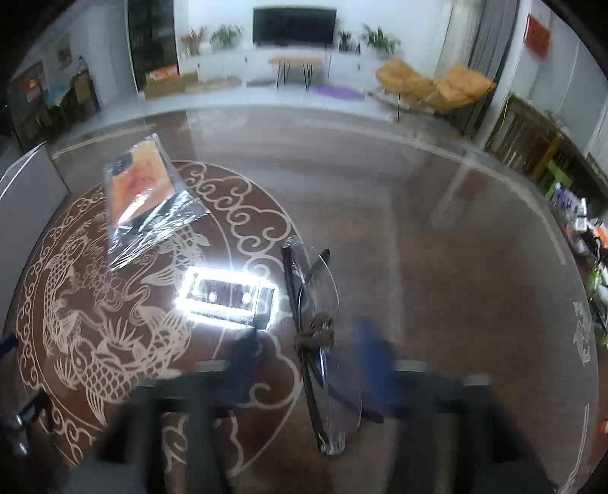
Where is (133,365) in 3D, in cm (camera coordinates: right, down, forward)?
(-11.7, 7.1, 11.6)

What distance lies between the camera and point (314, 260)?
174 millimetres

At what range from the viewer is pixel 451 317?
0.154 m

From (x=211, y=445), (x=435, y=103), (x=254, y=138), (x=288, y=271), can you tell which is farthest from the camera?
(x=435, y=103)

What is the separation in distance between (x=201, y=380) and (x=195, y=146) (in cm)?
29.5

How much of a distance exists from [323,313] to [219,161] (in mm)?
206

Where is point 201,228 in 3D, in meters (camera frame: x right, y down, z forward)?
(-0.088, -0.028, 0.184)

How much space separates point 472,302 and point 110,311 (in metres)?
0.300

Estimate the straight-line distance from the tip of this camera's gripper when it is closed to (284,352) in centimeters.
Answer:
2.4

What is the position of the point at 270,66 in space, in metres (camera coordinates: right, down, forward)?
(-0.364, -2.032, 1.807)

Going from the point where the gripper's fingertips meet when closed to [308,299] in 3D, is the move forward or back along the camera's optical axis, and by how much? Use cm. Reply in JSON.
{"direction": "forward", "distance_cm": 2.6}

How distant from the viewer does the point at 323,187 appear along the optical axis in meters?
0.224

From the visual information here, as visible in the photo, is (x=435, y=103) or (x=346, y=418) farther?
(x=435, y=103)

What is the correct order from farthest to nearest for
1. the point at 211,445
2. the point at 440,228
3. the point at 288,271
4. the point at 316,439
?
the point at 440,228 > the point at 288,271 > the point at 316,439 > the point at 211,445

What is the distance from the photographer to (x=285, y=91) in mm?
1719

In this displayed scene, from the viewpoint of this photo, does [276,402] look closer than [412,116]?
Yes

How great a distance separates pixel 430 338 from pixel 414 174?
8.12 inches

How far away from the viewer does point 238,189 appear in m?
0.215

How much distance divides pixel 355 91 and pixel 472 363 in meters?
2.503

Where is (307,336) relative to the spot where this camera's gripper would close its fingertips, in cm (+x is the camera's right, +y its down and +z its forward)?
(0.1, 0.9, 0.7)

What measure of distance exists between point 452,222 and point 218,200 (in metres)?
0.243

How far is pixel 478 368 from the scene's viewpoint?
130 millimetres

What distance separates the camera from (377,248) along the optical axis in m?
0.186

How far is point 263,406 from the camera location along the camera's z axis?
0.115 meters

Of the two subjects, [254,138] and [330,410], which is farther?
[254,138]

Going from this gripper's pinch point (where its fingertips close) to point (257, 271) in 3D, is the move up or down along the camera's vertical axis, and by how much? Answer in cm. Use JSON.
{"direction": "up", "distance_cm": 2.9}

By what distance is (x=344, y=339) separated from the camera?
142 mm
